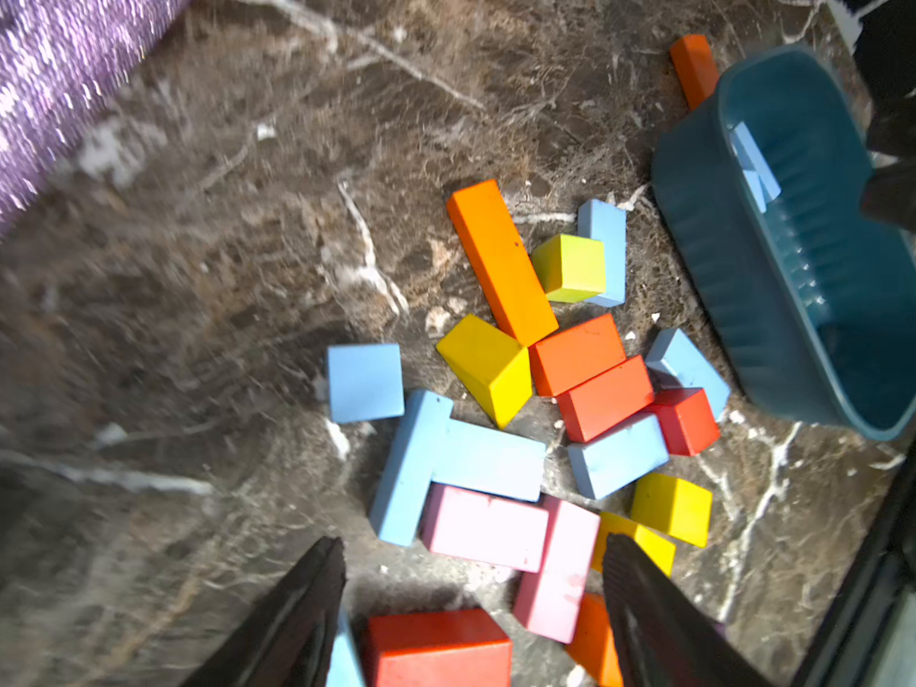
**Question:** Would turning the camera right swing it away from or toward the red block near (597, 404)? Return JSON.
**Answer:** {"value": "toward"}

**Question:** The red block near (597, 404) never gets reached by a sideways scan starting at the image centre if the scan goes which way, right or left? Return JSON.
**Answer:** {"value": "left"}

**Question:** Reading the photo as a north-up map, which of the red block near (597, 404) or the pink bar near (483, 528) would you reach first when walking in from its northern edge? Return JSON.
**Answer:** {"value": "the red block"}

